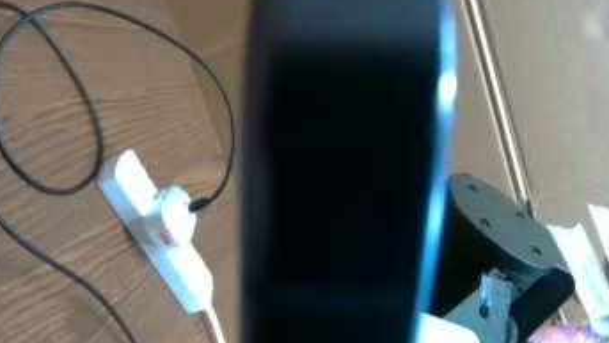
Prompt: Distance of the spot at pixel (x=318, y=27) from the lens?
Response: 4.3 cm

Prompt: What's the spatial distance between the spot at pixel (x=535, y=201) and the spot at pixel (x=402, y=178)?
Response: 94.1 cm

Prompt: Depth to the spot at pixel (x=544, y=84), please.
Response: 87.8 cm

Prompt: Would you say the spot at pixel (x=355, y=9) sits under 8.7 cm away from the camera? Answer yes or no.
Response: yes

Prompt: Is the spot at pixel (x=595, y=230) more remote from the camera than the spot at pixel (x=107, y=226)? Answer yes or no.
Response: yes

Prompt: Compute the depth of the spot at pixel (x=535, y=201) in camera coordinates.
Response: 91.7 cm

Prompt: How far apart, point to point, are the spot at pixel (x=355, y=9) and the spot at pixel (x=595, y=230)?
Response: 98.6 cm

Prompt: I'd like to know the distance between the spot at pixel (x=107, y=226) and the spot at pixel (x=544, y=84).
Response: 65.8 cm

